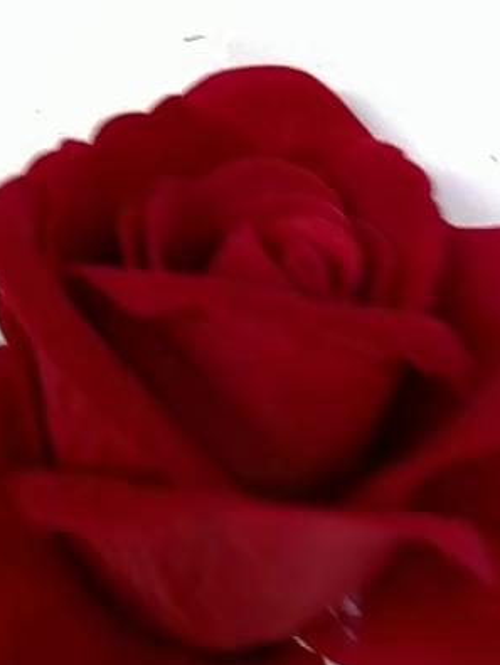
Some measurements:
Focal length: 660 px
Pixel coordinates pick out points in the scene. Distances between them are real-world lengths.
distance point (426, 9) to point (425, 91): 12 millimetres
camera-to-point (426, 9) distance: 102 millimetres
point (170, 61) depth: 113 millimetres
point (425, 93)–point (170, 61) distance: 43 millimetres
